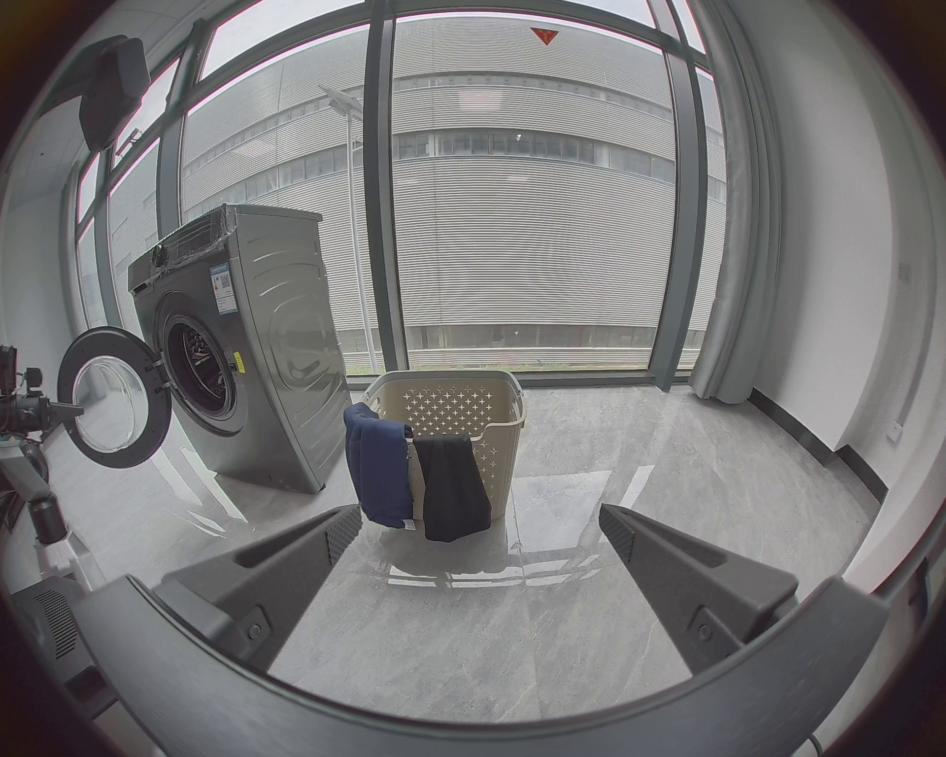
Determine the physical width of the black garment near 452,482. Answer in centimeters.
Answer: It measures about 12.9 centimeters.
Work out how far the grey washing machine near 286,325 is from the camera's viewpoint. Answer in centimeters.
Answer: The camera is 58.6 centimeters from the grey washing machine near 286,325.
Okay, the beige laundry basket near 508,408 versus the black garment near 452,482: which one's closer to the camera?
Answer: I'd say the black garment.
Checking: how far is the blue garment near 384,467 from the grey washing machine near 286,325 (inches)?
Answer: Close to 18.4 inches.
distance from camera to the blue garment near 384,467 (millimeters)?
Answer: I'd estimate 489 millimeters.
